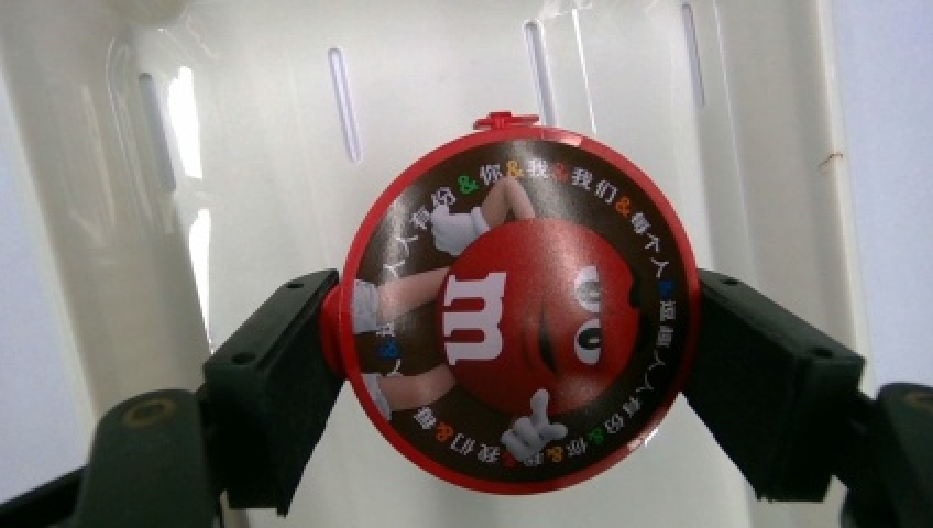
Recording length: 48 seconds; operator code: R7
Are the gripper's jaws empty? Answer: No, they are closed around a round object.
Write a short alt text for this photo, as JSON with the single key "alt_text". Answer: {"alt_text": "A black gripper holding a round red container with a red cartoon candy character on it, above a white bin"}
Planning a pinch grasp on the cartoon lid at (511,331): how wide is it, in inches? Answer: 2.2 inches.
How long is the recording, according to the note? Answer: The recording is 48 seconds long.
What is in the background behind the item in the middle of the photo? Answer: A white plastic bin or tray with narrow slots is behind it.
